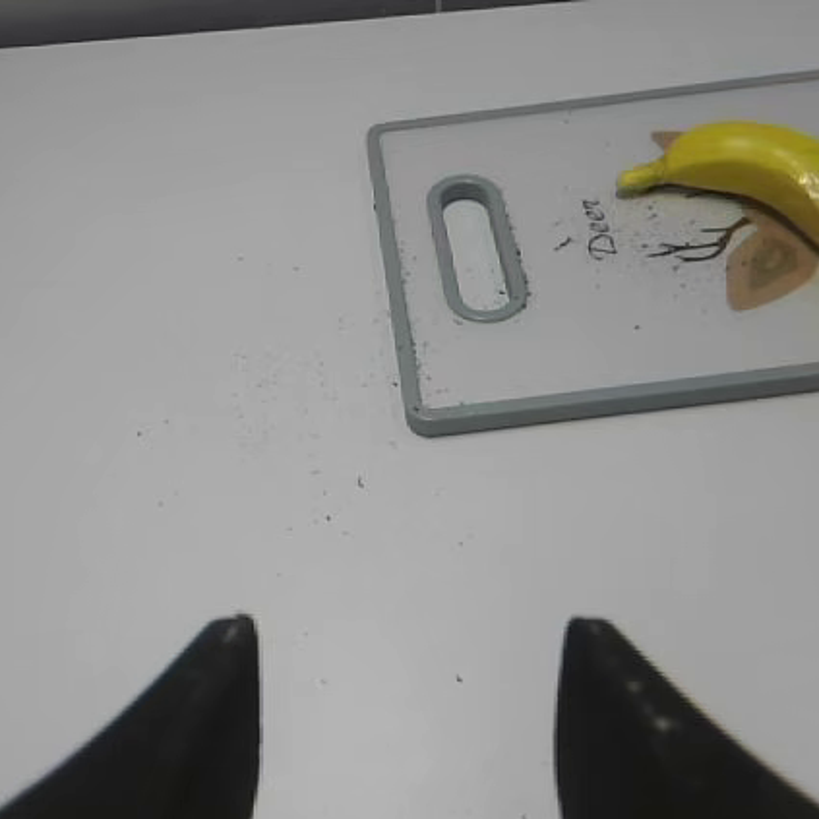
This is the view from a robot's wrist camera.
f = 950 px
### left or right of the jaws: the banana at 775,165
Right.

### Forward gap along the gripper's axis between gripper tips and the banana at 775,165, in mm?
Roughly 384 mm.

